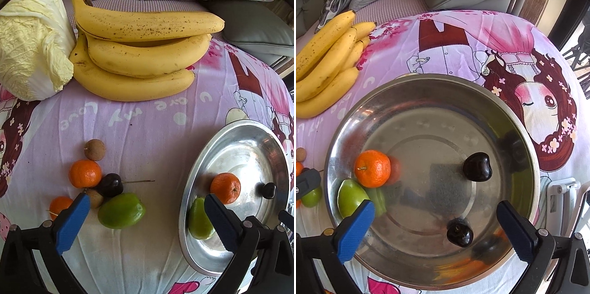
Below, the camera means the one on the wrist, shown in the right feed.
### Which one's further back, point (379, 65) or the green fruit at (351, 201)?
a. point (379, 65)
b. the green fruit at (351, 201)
a. point (379, 65)

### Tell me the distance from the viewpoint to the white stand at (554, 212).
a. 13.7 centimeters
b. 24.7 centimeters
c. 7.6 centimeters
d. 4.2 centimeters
a. 13.7 centimeters

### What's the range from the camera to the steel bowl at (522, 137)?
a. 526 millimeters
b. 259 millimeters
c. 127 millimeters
c. 127 millimeters

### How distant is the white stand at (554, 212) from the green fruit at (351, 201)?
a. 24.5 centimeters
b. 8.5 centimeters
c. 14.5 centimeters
a. 24.5 centimeters

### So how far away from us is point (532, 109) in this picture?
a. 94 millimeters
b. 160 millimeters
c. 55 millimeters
b. 160 millimeters

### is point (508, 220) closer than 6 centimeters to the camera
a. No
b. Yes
a. No

